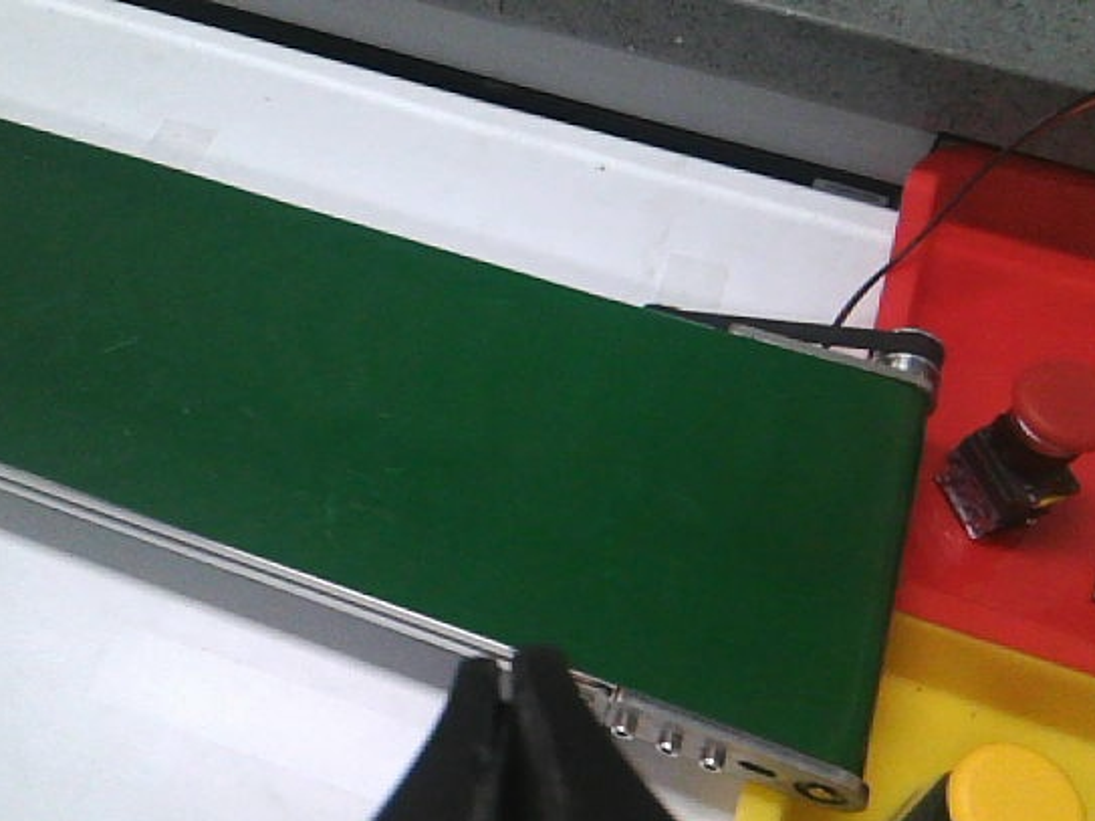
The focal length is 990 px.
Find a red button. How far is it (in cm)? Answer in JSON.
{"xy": [1041, 434], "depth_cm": 35.3}
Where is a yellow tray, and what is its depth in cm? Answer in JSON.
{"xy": [932, 696], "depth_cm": 37.7}
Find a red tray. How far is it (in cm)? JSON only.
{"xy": [1013, 241], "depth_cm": 49.3}
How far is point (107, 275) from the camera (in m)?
0.390
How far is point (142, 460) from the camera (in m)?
0.348
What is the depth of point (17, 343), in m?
0.373
